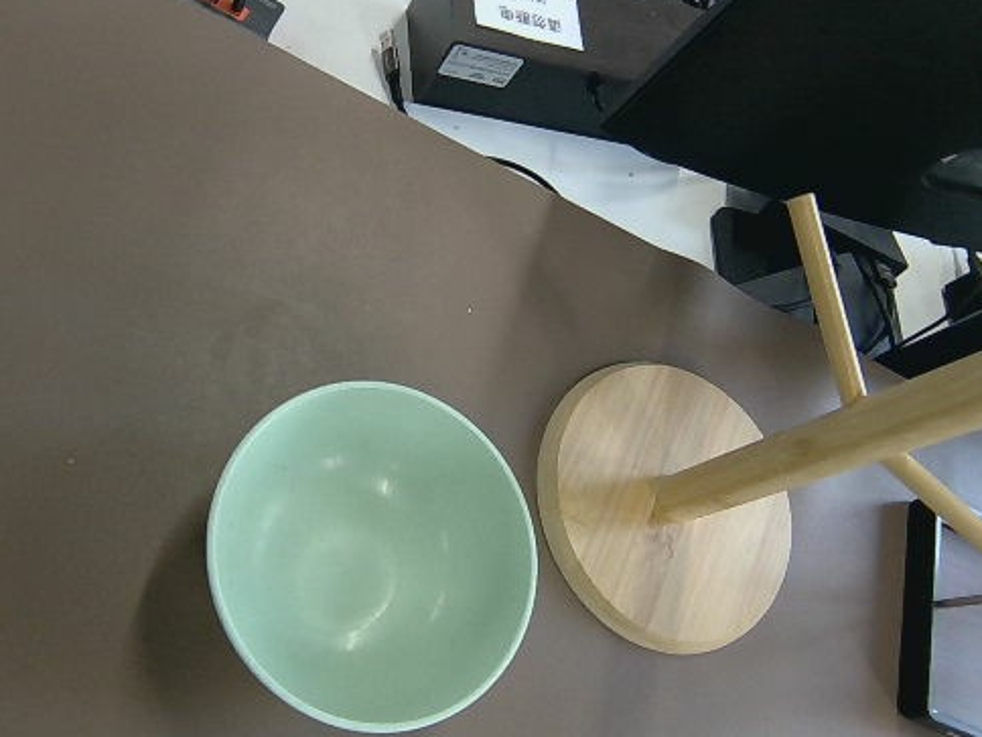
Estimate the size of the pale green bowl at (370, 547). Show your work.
Physical size ≈ 13.2 cm
Edges: (372, 382), (372, 729)
Size in pixels = 729 − 382 = 347 px
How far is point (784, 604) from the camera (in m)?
0.496
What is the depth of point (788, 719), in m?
0.472
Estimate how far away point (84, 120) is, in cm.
43.4
